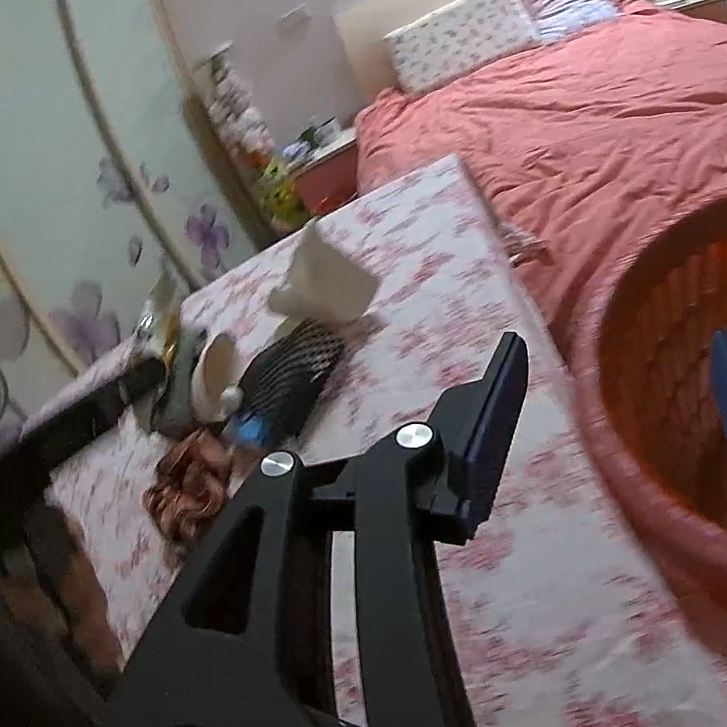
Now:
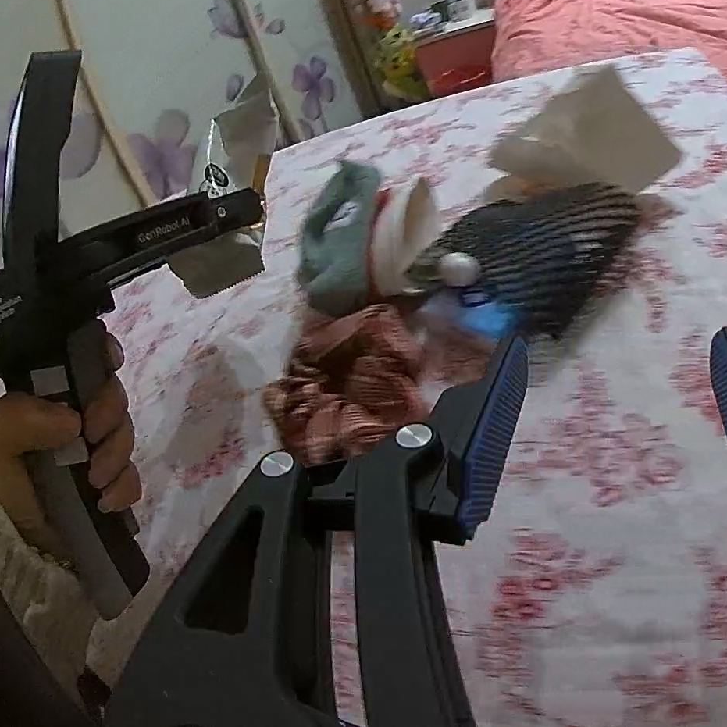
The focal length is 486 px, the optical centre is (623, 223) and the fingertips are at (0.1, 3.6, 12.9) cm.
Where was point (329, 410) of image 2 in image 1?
[173, 501]
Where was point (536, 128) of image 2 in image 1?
[289, 279]
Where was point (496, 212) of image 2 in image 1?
[269, 351]
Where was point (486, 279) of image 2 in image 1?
[251, 402]
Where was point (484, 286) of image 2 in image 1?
[250, 407]
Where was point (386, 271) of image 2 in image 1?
[200, 406]
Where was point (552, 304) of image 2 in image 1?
[289, 414]
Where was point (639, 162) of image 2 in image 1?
[354, 292]
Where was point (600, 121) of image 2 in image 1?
[319, 268]
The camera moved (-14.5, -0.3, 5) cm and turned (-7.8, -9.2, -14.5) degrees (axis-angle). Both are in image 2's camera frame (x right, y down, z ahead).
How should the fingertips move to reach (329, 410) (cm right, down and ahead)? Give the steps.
Same point in image 1: (173, 501)
Lens distortion: too large to triangulate
Depth by eye ≈ 15.5 cm
Right of the camera ≈ -11.6 cm
Down from the camera ≈ 7.4 cm
Offset = (right, down, depth) − fingertips = (-11.6, 7.4, 15.5) − (0.1, 3.6, 12.9) = (-11.7, 3.8, 2.6) cm
Between the fingers? no
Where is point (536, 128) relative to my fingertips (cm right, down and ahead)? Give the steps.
Same point in image 1: (289, 279)
Lens distortion: too large to triangulate
Depth by eye ≈ 29.5 cm
Right of the camera ≈ -5.4 cm
Down from the camera ≈ -5.9 cm
Offset = (right, down, depth) − fingertips = (-5.4, -5.9, 29.5) − (0.1, 3.6, 12.9) = (-5.5, -9.5, 16.6) cm
Between the fingers? no
